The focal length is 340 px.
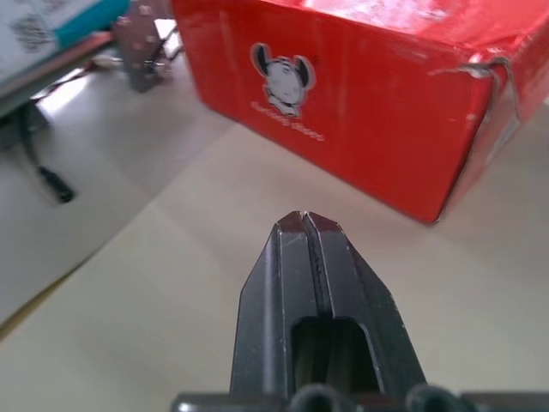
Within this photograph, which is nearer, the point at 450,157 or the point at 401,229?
the point at 450,157

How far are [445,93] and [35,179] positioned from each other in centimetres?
24.5

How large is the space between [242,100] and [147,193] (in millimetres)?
86

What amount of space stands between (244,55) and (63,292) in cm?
16.0

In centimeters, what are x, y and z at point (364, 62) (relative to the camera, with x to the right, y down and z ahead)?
(3.8, -6.1, 14.4)

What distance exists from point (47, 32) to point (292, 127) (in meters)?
0.145

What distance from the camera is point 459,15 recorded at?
13.5 cm

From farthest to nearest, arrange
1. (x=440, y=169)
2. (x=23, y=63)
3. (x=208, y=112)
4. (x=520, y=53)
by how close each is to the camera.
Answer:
(x=208, y=112) → (x=23, y=63) → (x=440, y=169) → (x=520, y=53)

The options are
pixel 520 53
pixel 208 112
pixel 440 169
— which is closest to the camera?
pixel 520 53

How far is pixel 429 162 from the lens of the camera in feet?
0.494

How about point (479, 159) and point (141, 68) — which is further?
point (141, 68)

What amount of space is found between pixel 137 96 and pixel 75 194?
0.113 meters

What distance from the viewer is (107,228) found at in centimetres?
18.6

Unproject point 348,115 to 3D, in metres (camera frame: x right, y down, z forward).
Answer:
(0.037, -0.045, 0.168)

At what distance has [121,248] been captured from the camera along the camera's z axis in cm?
17.5

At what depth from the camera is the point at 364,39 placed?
0.453 feet

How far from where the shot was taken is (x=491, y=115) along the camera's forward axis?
0.428 ft

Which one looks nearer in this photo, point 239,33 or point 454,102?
point 454,102

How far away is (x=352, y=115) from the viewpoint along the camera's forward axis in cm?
16.7

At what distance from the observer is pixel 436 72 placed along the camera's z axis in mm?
126

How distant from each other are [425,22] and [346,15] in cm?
3.2

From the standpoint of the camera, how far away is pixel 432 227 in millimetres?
171

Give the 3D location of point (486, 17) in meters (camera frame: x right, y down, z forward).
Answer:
(0.084, -0.074, 0.132)
